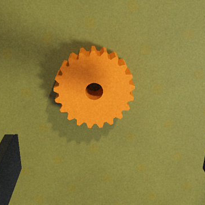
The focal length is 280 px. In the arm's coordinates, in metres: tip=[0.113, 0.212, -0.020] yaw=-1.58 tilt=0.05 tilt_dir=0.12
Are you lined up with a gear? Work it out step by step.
Gear: at (98, 99)
Spot straight below the gripper: (106, 98)
Gap right in the image ≈ -0.005 m
Gap up in the image ≈ -0.001 m
Image right, in the arm's axes = (cos(yaw), sin(yaw)) = (cos(-1.58), sin(-1.58)) = (-0.009, -1.000)
Image up, in the arm's axes = (-sin(yaw), cos(yaw)) = (1.000, -0.009)
Move = gap right · image right + gap up · image up = -0.005 · (-0.009, -1.000) + (-0.001) · (1.000, -0.009) = (-0.001, 0.005) m
Goal = tip + move = (0.113, 0.212) + (-0.001, 0.005) = (0.112, 0.217) m
Distance to move = √((-0.001)² + 0.005²) = 0.005 m
Lined up (within 0.02 m)? 0.005 < 0.02, so yes
